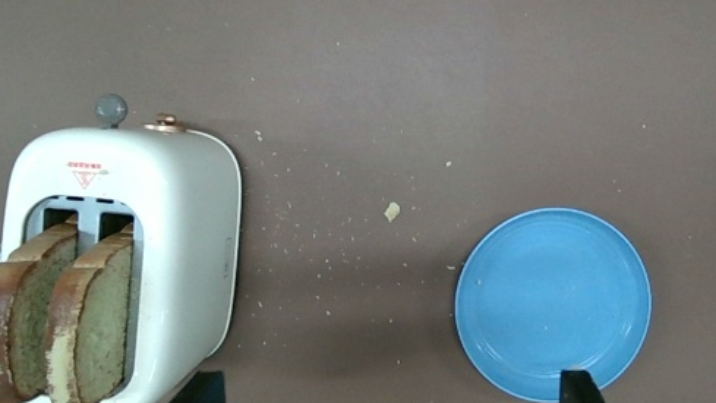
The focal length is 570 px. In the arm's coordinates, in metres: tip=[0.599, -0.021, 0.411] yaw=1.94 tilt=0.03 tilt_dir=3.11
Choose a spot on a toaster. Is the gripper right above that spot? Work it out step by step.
Toaster: pixel (166, 179)
Spot straight below the gripper: (416, 203)
Error right in the picture ≈ -0.183 m
Error up in the picture ≈ 0.042 m
Picture right, in the arm's axes = (cos(yaw), sin(yaw)) = (cos(1.94), sin(1.94)) = (-0.361, 0.933)
Picture up, in the arm's axes = (-sin(yaw), cos(yaw)) = (-0.933, -0.361)
Move = error right × picture right + error up × picture up = -0.183 × (-0.361, 0.933) + 0.042 × (-0.933, -0.361) = (0.027, -0.186) m
New position = tip + move = (0.599, -0.021) + (0.027, -0.186) = (0.626, -0.207) m
Distance to move = √(0.027² + (-0.186)²) = 0.188 m
Lined up (within 0.02 m)? 0.188 ≥ 0.02, so no
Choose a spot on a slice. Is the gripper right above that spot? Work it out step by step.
Slice: pixel (19, 285)
Spot straight below the gripper: (416, 203)
Error right in the picture ≈ -0.251 m
Error up in the picture ≈ -0.019 m
Picture right, in the arm's axes = (cos(yaw), sin(yaw)) = (cos(1.94), sin(1.94)) = (-0.361, 0.933)
Picture up, in the arm's axes = (-sin(yaw), cos(yaw)) = (-0.933, -0.361)
Move = error right × picture right + error up × picture up = -0.251 × (-0.361, 0.933) + (-0.019) × (-0.933, -0.361) = (0.108, -0.227) m
New position = tip + move = (0.599, -0.021) + (0.108, -0.227) = (0.707, -0.248) m
Distance to move = √(0.108² + (-0.227)²) = 0.251 m
Lined up (within 0.02 m)? 0.251 ≥ 0.02, so no
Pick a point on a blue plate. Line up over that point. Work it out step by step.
Blue plate: pixel (552, 289)
Spot straight below the gripper: (416, 203)
Error right in the picture ≈ 0.139 m
Error up in the picture ≈ -0.092 m
Picture right, in the arm's axes = (cos(yaw), sin(yaw)) = (cos(1.94), sin(1.94)) = (-0.361, 0.933)
Picture up, in the arm's axes = (-sin(yaw), cos(yaw)) = (-0.933, -0.361)
Move = error right × picture right + error up × picture up = 0.139 × (-0.361, 0.933) + (-0.092) × (-0.933, -0.361) = (0.036, 0.163) m
New position = tip + move = (0.599, -0.021) + (0.036, 0.163) = (0.635, 0.142) m
Distance to move = √(0.036² + 0.163²) = 0.167 m
Lined up before moving (within 0.02 m)? 0.167 ≥ 0.02, so no
